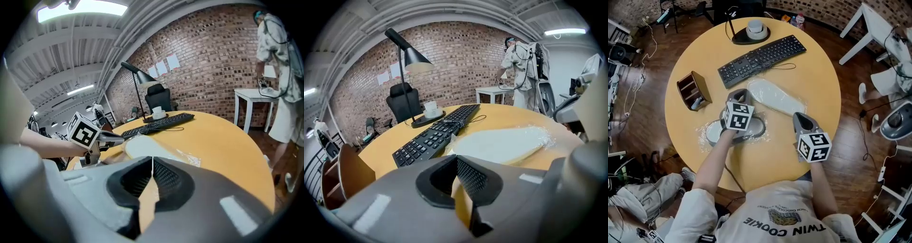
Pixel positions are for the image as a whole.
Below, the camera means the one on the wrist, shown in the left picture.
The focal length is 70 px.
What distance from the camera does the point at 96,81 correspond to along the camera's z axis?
313.3 cm

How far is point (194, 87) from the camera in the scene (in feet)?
3.875

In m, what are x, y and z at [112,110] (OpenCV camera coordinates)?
(-2.759, -0.681, 4.472)

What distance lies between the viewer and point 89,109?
3844mm

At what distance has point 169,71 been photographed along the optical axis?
4.351 ft

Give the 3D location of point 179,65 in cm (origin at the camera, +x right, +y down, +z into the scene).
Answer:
(52.1, -109.4, 115.0)

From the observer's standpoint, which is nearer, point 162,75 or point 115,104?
point 162,75

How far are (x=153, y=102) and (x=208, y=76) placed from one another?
1141mm

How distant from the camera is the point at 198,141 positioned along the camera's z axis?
0.698 ft

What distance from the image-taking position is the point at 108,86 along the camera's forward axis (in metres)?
3.448

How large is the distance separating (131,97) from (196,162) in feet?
9.029

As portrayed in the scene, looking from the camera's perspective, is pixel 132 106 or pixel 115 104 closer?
pixel 132 106

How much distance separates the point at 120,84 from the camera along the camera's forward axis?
8.656 ft

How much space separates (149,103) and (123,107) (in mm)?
2225

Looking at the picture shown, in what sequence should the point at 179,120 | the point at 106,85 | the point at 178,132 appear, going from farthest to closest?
the point at 106,85 > the point at 179,120 > the point at 178,132

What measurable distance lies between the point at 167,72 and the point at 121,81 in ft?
6.522

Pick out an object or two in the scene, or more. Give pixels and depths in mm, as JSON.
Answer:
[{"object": "white slipper", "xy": [142, 146], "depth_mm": 239}]

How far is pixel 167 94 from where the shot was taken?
1.324m
